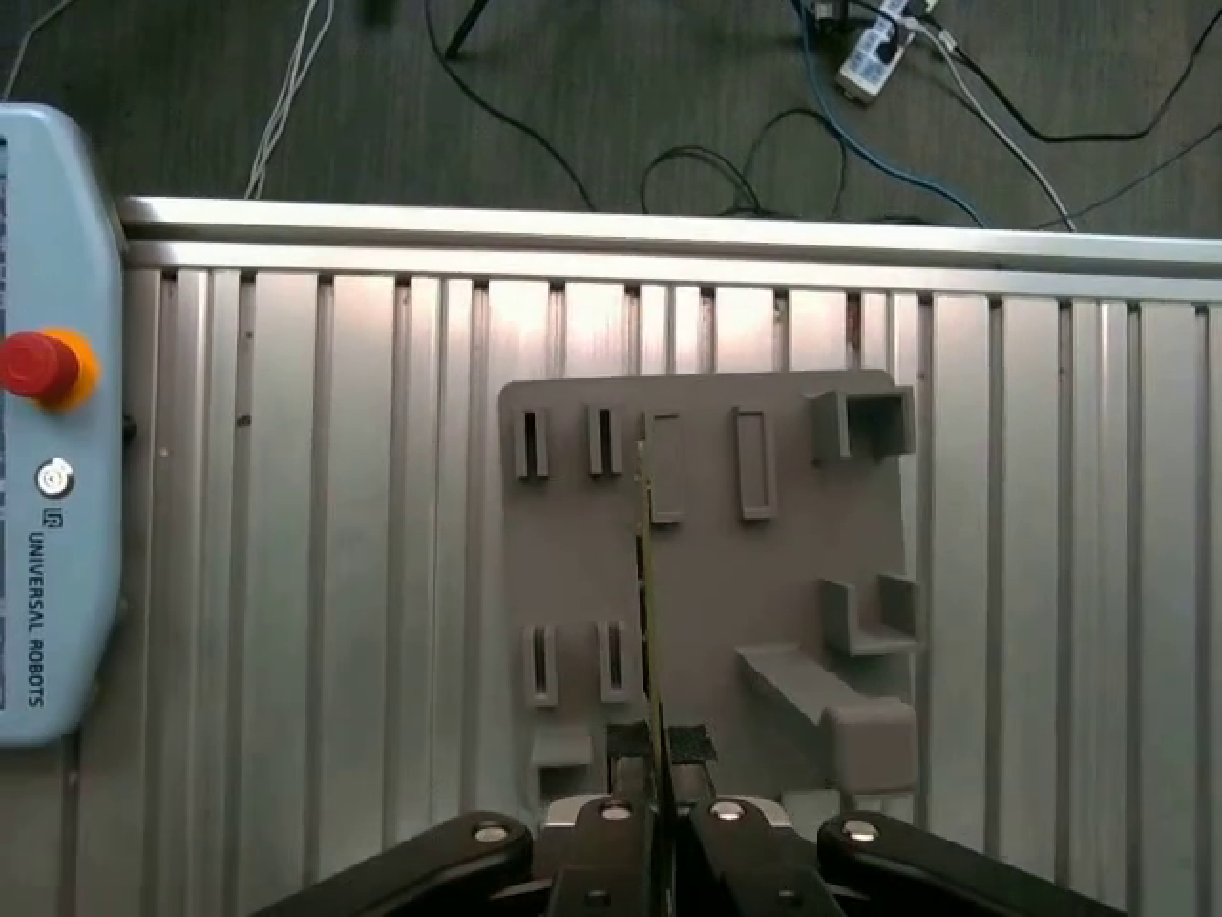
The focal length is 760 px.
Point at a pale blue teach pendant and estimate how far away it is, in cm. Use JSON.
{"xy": [50, 421], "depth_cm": 34.2}
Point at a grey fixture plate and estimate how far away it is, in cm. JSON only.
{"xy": [802, 553], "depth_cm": 39.2}
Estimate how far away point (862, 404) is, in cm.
37.7
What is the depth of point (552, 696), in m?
0.361
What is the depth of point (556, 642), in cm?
38.5
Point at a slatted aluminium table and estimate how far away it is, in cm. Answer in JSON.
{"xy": [344, 574], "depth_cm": 38.6}
